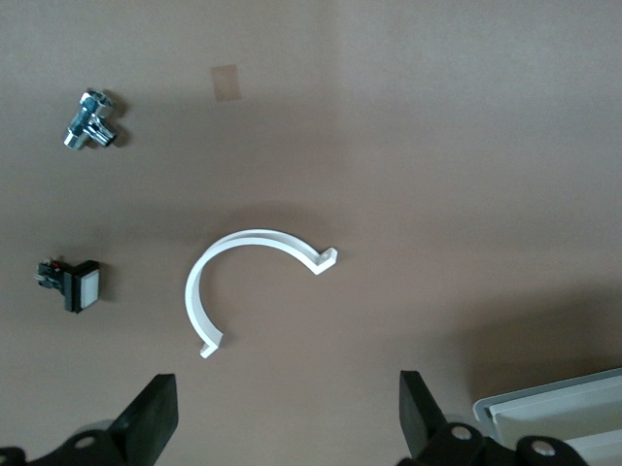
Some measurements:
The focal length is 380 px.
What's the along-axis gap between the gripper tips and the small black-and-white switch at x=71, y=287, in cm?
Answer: Still 22.9 cm.
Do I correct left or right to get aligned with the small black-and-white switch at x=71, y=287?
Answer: Hmm, left.
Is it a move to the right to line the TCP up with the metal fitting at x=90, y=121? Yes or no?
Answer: No
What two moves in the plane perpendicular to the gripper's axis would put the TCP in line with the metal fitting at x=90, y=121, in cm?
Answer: It's 19.4 cm to the left and 15.2 cm up in the gripper's frame.
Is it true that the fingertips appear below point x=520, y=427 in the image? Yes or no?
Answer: No.
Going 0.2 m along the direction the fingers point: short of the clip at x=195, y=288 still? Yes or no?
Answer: Yes
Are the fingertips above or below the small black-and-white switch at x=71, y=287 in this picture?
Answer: In the picture, the fingertips are below the small black-and-white switch at x=71, y=287.
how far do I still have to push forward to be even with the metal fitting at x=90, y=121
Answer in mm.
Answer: Looks like 191 mm.
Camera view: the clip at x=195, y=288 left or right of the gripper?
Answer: Going by the photo, left.
